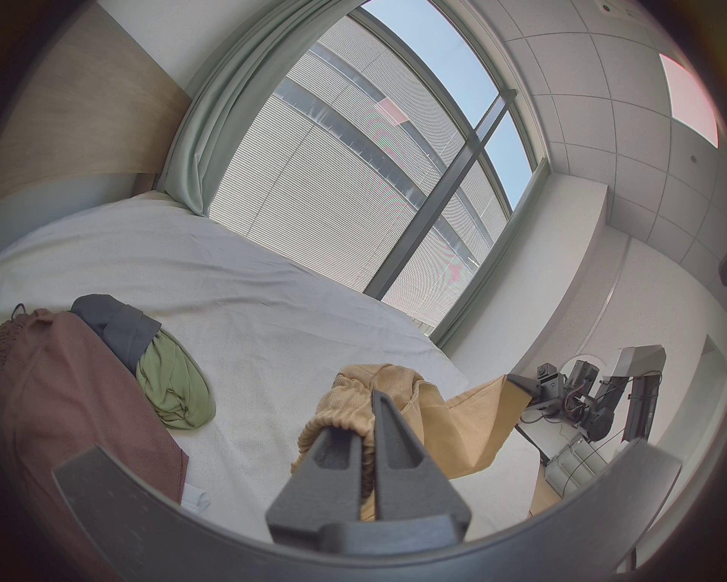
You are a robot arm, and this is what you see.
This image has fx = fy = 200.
point x=321, y=338 range from camera ... 58 centimeters
point x=205, y=224 vs point x=445, y=218 nearer ... Point x=205, y=224
farther from viewpoint point x=395, y=306 vs point x=216, y=209 ... Point x=395, y=306
